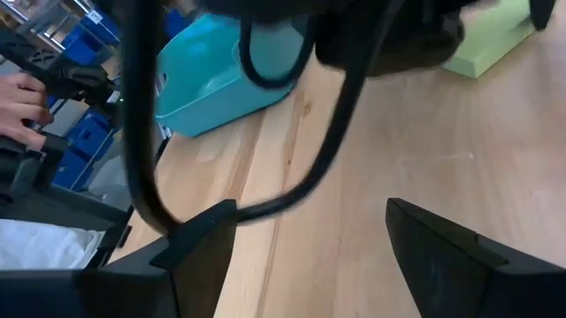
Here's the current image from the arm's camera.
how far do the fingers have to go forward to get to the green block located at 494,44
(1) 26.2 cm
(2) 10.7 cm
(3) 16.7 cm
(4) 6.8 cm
(2) 10.7 cm

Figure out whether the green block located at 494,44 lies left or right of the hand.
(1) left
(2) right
(2) right

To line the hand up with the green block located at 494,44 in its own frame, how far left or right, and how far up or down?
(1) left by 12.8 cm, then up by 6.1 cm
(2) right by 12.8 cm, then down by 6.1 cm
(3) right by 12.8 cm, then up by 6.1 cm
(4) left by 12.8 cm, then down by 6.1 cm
(3) right by 12.8 cm, then up by 6.1 cm

